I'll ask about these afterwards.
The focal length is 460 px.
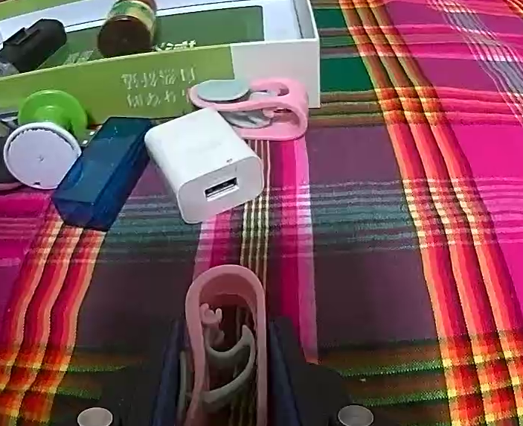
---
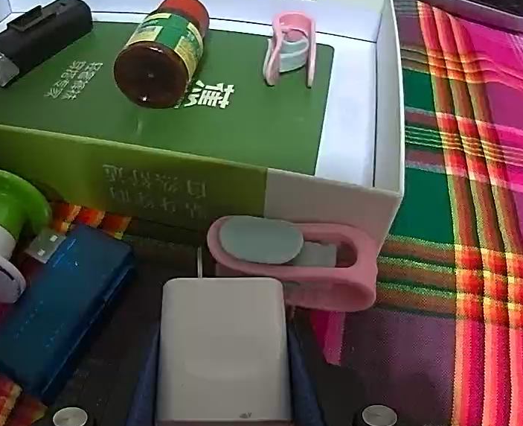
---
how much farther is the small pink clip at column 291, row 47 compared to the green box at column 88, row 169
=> about 6.6 cm
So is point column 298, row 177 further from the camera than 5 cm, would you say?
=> yes
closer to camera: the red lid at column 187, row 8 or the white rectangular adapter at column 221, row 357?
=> the white rectangular adapter
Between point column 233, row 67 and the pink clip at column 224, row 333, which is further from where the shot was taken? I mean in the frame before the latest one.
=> point column 233, row 67
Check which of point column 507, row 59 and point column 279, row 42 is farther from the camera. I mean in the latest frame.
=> point column 507, row 59
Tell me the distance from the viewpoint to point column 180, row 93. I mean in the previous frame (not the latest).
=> about 19.8 cm
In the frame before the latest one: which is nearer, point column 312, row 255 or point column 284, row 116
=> point column 312, row 255
